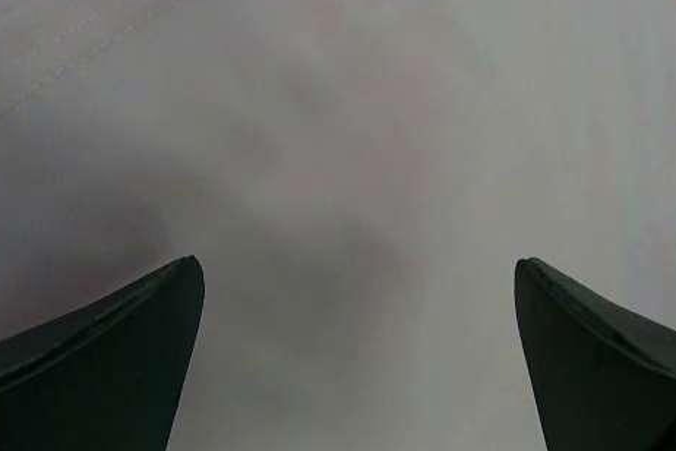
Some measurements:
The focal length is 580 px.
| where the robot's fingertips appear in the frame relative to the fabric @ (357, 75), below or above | below |
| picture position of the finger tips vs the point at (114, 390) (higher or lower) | higher |
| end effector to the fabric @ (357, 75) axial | 7 centimeters |
